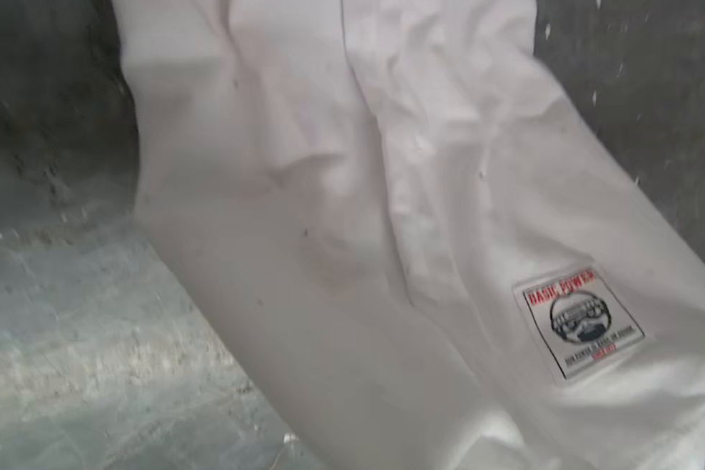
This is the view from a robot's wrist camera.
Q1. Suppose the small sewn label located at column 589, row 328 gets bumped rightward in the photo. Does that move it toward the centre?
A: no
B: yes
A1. A

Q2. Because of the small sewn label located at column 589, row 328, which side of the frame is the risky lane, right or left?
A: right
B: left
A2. A

